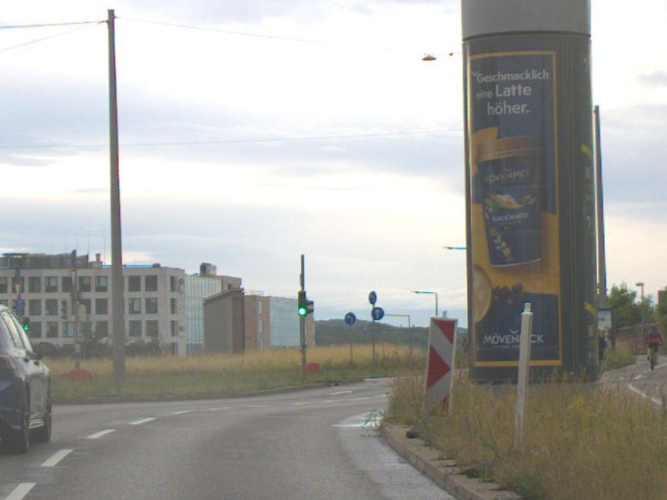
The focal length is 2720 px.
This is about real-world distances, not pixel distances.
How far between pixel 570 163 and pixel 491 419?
5.30 metres

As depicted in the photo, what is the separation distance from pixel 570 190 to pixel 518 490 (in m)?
10.2

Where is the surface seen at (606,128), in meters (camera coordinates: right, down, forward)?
(2.98, -1.32, 30.01)

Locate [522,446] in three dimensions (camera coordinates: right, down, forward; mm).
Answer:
(1441, 1490, 20776)

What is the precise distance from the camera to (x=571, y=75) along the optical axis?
29894mm

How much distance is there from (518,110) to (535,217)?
1183mm

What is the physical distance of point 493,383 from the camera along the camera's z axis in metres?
26.3

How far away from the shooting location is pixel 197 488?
880 inches

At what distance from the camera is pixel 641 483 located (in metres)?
15.5

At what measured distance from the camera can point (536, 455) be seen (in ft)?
65.0

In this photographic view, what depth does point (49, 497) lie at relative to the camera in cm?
2102

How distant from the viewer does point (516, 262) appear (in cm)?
3000

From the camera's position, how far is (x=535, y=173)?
98.2ft

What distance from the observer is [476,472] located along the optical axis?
2219 centimetres

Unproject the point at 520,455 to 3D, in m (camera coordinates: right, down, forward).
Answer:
(1.42, 1.55, 20.78)

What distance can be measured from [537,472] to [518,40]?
37.1 ft
